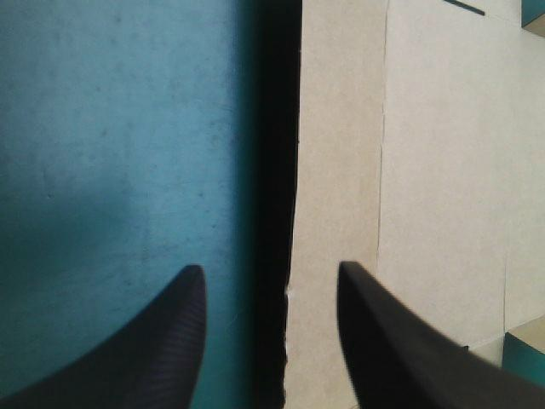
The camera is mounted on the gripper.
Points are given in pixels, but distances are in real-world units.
- Now find how far the point at (132, 390) is from the point at (14, 85).
- 144 millimeters
- What's the depth of the point at (422, 311) in this frame?
- 326 millimeters
- How far is the point at (19, 89) away from the point at (422, 311)?
- 301 millimeters
- what is distance between the point at (108, 377) and the point at (131, 380)
- 4 millimeters
- is the point at (132, 390) behind the point at (85, 19) depth-wise
(yes/no)
- no
